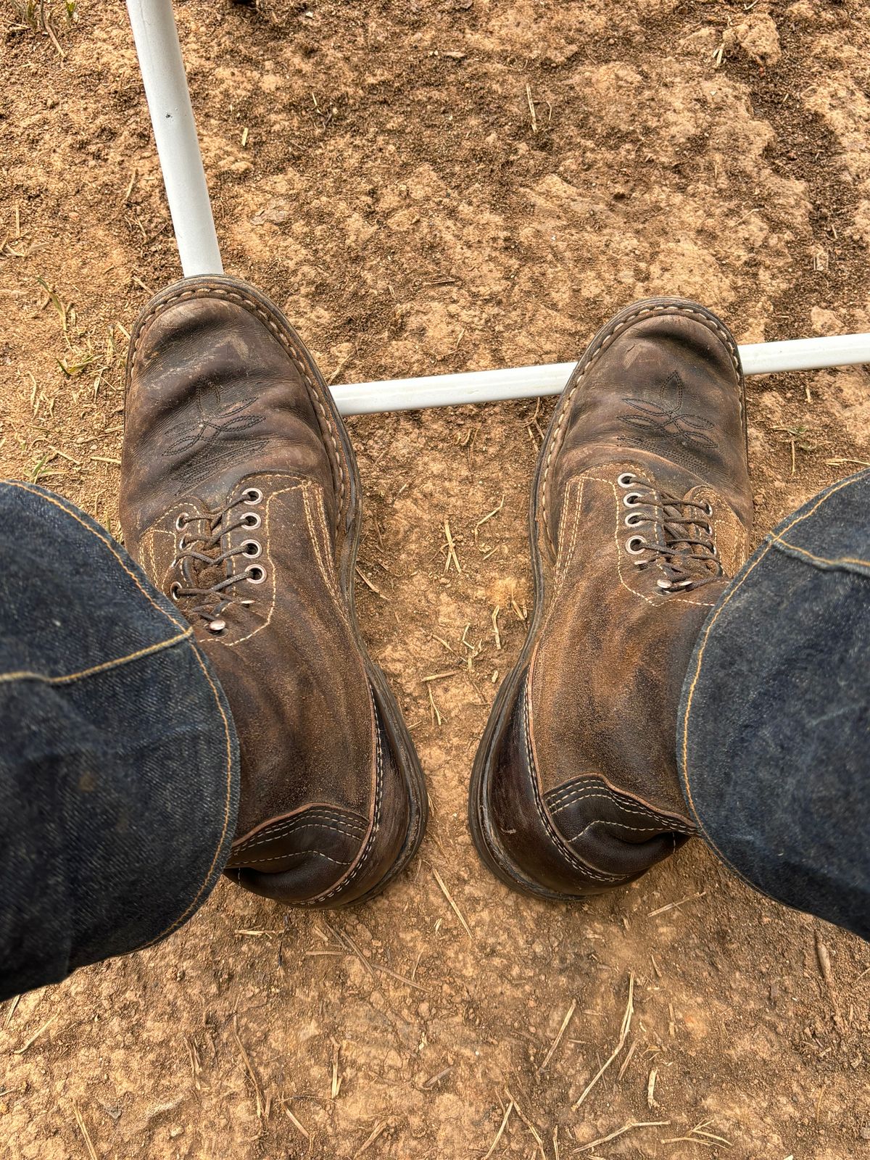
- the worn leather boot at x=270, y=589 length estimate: 300 millimetres.
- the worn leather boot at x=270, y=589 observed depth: 454 millimetres.
